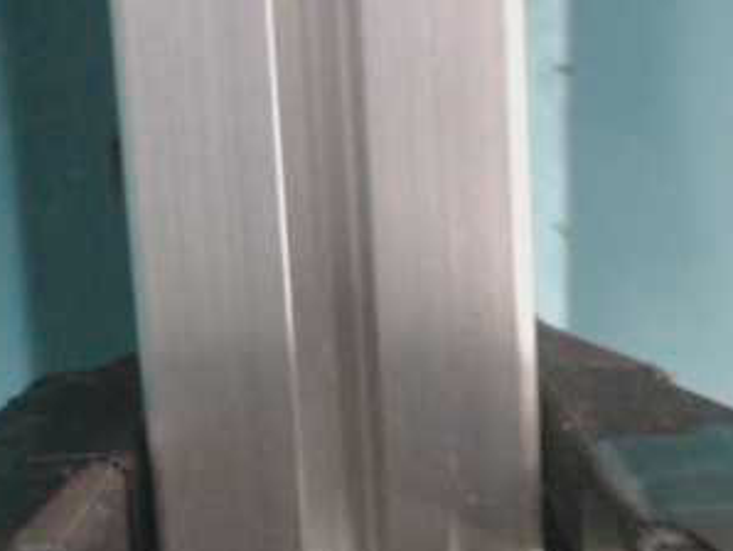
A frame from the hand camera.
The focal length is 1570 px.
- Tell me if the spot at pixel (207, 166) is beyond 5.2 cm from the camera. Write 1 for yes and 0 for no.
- 1
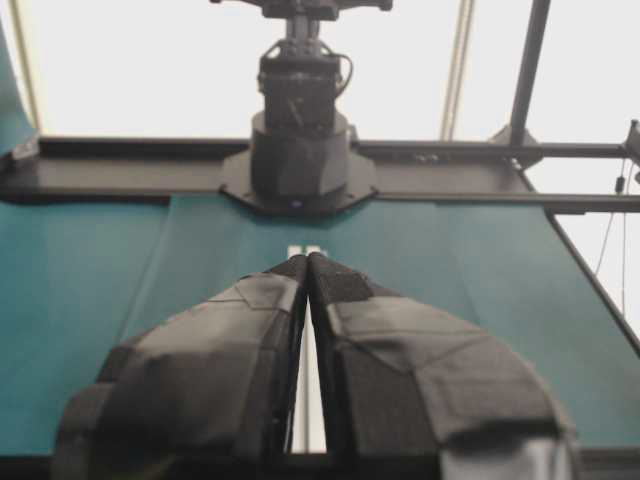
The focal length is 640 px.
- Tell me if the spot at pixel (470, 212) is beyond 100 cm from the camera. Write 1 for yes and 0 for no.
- 0
